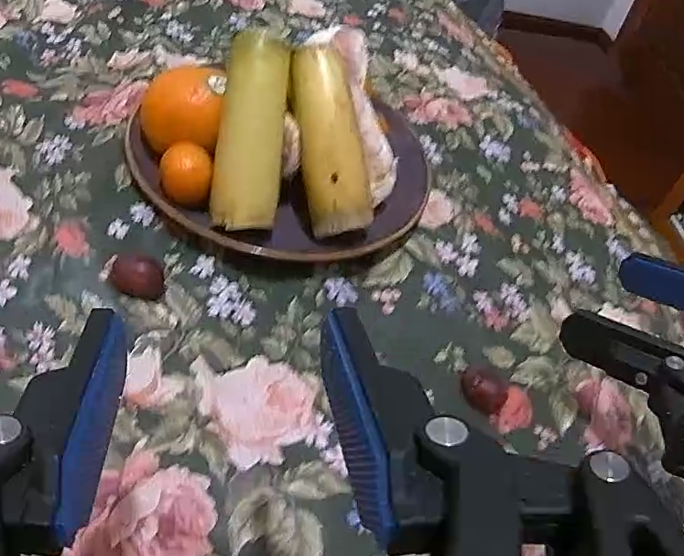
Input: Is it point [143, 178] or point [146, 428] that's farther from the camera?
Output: point [143, 178]
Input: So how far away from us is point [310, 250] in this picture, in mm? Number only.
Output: 301
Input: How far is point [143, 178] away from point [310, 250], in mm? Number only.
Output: 103
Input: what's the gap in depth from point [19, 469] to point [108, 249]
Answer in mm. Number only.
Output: 205
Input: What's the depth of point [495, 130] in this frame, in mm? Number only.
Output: 460
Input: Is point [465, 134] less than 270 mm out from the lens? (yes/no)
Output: no
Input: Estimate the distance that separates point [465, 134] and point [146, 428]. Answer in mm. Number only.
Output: 332
